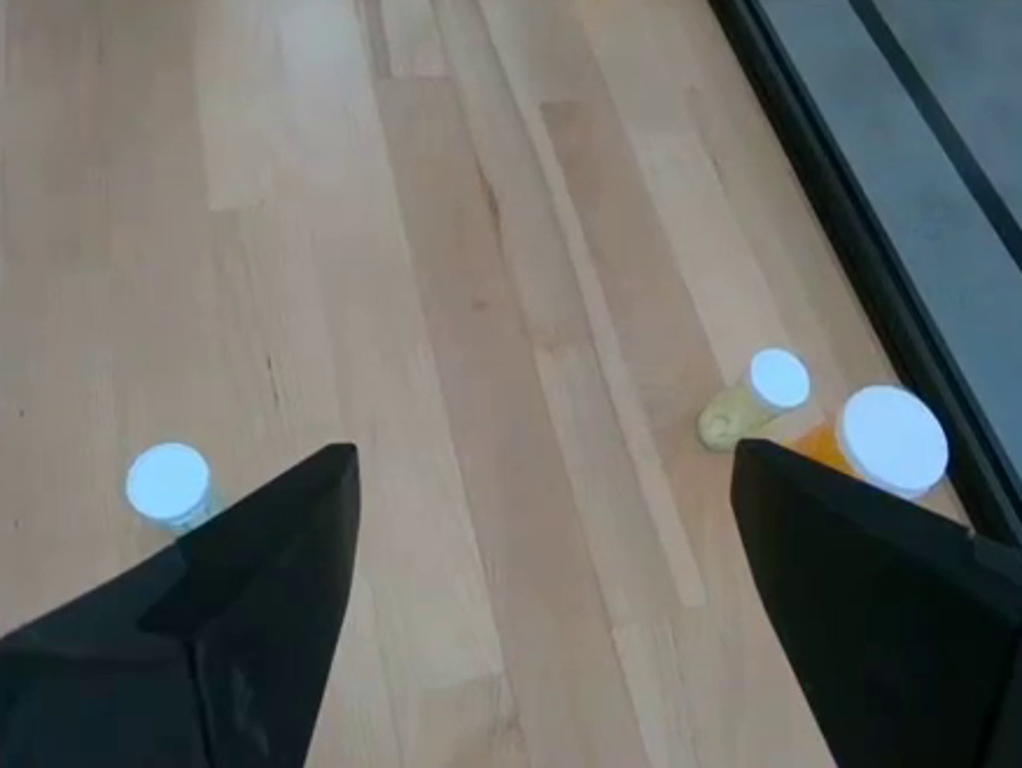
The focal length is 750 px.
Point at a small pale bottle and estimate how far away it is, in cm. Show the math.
Location: (171, 496)
Endpoints: (170, 444), (170, 528)
Size in the image = 528 − 444 = 84 px
Actual size ≈ 2.8 cm
Distance from the camera = focal length × actual size ÷ size in the image = 750 × 2.8 ÷ 84 = 25.0 cm
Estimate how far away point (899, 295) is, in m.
0.403
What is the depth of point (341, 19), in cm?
45.0
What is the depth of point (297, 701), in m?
0.079
